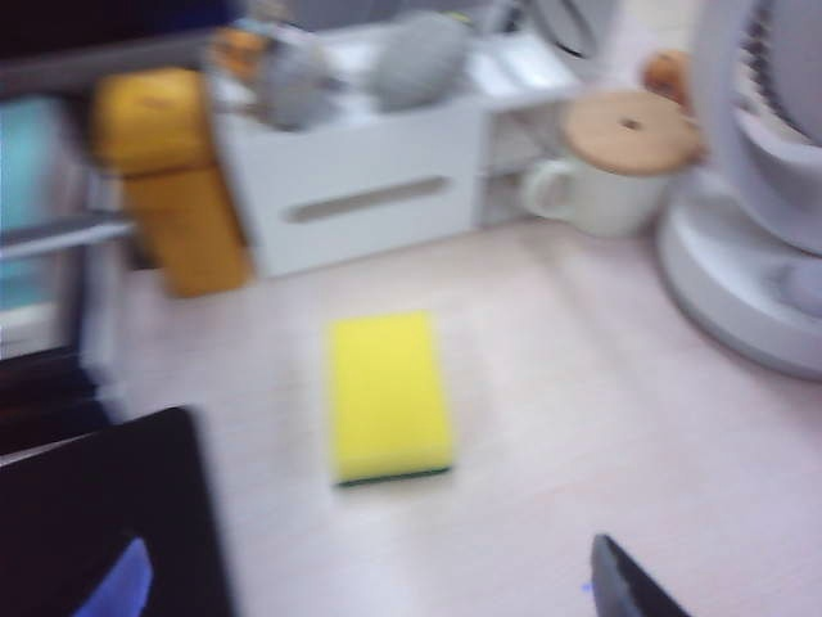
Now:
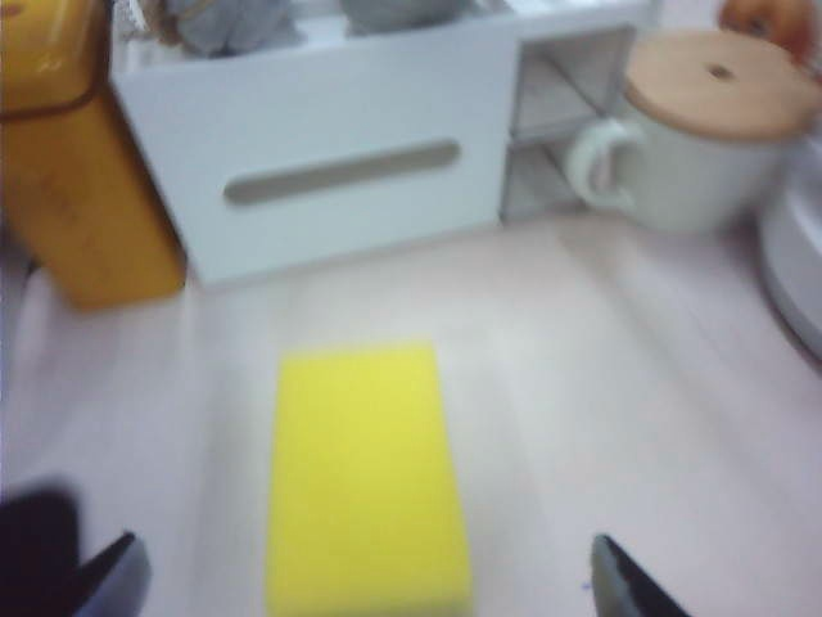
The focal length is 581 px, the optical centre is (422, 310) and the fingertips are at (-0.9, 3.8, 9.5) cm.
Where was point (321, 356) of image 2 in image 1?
[357, 320]
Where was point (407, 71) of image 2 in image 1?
[413, 133]
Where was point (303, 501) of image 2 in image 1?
[348, 408]
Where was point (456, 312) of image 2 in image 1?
[446, 292]
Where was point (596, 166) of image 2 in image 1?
[542, 190]
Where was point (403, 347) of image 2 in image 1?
[411, 314]
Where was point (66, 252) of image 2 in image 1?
[177, 258]
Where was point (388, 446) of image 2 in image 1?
[400, 375]
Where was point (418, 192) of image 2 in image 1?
[417, 210]
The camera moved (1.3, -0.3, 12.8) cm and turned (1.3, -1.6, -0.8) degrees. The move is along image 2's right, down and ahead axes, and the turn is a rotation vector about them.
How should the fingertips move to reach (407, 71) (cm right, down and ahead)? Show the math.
In image 1: (413, 133)
Lens distortion: small
Without the rotation = (413, 133) rotated by (-1.3, 1.6, 0.8) degrees = (432, 147)
Disparity in y = 147 - 71 = 76 px
Pixels from centre = 147 - 310 = -163 px
Depth = (focal length * move down - pixels from centre * move ahead) / disparity = (581 * (-0.3) - (-163) * 12.8) / 76 = (-174.3 - (-2086.4)) / 76 = 1912.1 / 76 = 25.2 cm
Right of the camera = (x - centre x) * depth / focal length = (407 - 422) * 25.2 / 581 = -0.7 cm
Down from the camera = (y - centre y) * depth / focal length = (71 - 310) * 25.2 / 581 = -10.4 cm
Offset = (right, down, depth) - fingertips = (-0.7, -10.4, 25.2) - (-0.9, 3.8, 9.5) = (0.2, -14.2, 15.7) cm
Between the fingers? no
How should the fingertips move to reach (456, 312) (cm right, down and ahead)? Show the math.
In image 1: (446, 292)
Lens distortion: small
Without the rotation = (446, 292) rotated by (-1.3, 1.6, 0.8) degrees = (462, 306)
Disparity in x = 462 - 456 = 6 px, too small to triangulate
Depth by eye: about 30.3 cm
Right of the camera = (x - centre x) * depth / focal length = (456 - 422) * 30.3 / 581 = 1.8 cm
Down from the camera = (y - centre y) * depth / focal length = (312 - 310) * 30.3 / 581 = 0.1 cm
Offset = (right, down, depth) - fingertips = (1.8, 0.1, 30.3) - (-0.9, 3.8, 9.5) = (2.7, -3.7, 20.8) cm
Between the fingers? no
